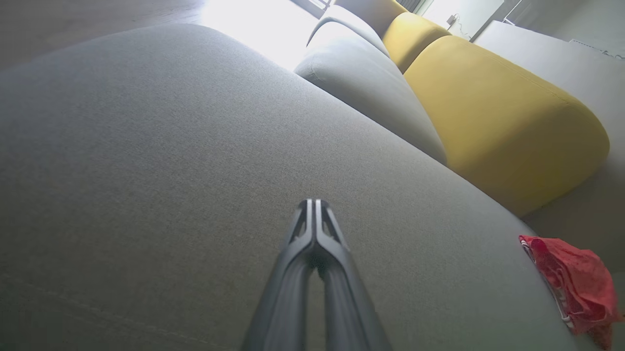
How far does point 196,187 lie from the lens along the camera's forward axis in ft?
0.633

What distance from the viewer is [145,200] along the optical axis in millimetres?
170

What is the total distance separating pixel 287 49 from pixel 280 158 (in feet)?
5.969

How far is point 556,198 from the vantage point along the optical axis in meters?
0.730

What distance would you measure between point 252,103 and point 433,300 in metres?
0.309

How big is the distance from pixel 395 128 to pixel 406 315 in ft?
1.930

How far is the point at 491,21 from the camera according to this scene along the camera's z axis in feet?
4.978

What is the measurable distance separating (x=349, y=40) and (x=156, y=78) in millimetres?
1074

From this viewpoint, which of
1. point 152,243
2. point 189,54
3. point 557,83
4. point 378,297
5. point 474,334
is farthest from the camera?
point 557,83

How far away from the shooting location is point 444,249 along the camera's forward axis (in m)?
0.308

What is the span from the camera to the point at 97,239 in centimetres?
14.6

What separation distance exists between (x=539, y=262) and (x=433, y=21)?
8.962ft

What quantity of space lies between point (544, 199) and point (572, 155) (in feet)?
0.530

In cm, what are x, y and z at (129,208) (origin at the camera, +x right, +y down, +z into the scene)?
(-12.8, 1.6, 16.2)

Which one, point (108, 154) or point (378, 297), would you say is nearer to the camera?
point (108, 154)

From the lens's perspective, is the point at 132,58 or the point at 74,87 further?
the point at 132,58

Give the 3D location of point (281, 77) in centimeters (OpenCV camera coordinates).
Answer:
(-5.3, -18.5, 40.4)

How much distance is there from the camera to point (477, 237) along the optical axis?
1.223ft

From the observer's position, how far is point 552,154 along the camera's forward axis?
65.4cm

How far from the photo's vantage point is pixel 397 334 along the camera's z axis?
0.695 feet

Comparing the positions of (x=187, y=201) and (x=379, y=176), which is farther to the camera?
(x=379, y=176)

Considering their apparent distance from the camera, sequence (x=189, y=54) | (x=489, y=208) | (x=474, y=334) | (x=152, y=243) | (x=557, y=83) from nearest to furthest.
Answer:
(x=152, y=243), (x=474, y=334), (x=189, y=54), (x=489, y=208), (x=557, y=83)

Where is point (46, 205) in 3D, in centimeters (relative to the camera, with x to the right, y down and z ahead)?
(-16.9, 1.3, 14.2)
